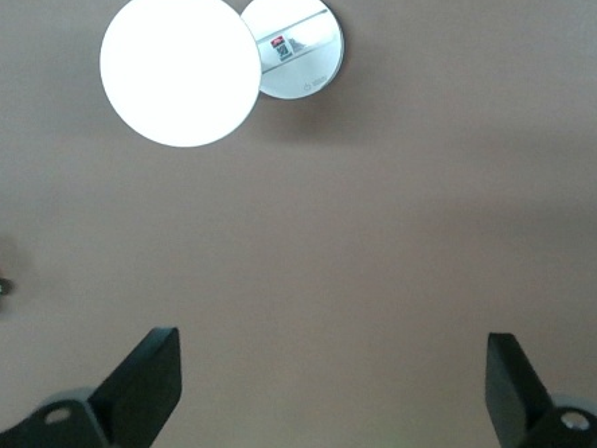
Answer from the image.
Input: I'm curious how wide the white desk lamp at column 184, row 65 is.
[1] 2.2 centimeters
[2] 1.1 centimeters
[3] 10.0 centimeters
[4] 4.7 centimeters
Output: 3
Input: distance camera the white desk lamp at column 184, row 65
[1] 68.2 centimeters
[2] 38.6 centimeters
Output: 2
